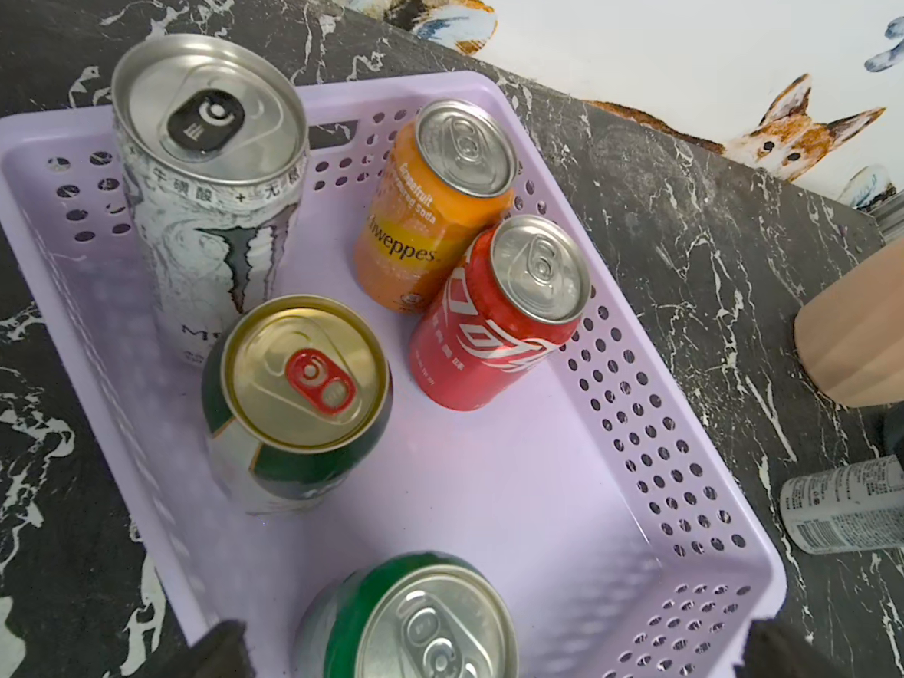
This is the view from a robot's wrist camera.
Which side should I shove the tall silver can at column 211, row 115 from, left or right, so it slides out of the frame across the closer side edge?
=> right
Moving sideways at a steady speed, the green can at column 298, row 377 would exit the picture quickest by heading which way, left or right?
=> left
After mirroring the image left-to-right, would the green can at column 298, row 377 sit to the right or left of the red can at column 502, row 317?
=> right
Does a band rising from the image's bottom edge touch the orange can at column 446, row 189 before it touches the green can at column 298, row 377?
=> no
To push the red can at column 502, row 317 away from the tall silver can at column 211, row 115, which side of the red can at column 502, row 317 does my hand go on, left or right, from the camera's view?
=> left
